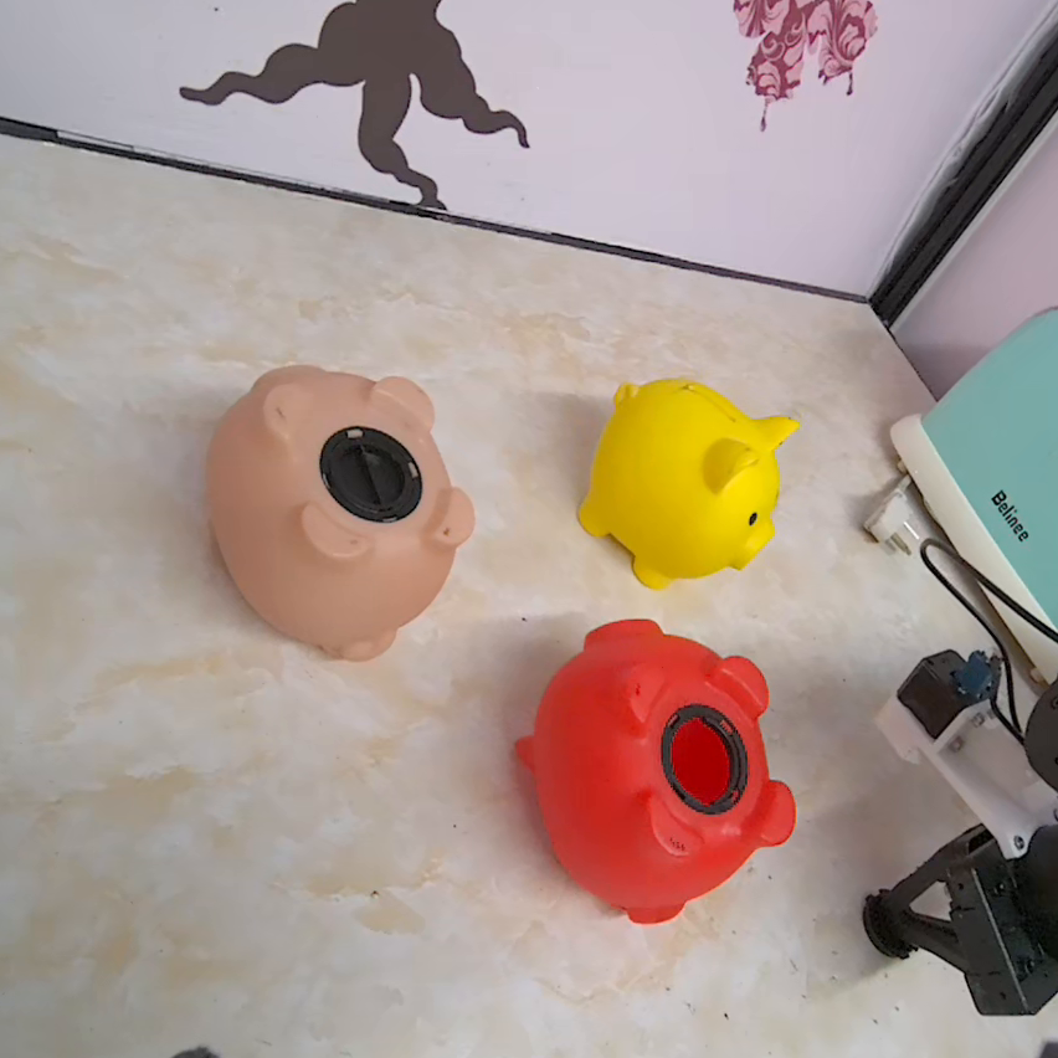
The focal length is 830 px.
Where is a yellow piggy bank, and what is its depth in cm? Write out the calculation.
Position in the image: (681, 494)
Edge pixels: (657, 589), (713, 391)
Apparent size = √((713 - 657)² + (589 - 391)²) = 206 px
Physical size ≈ 11.5 cm
Depth = focal length × physical size / apparent size = 830 × 11.5 / 206 = 46.3 cm
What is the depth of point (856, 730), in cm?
53.0
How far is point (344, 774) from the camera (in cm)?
37.5
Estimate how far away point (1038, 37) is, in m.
0.829
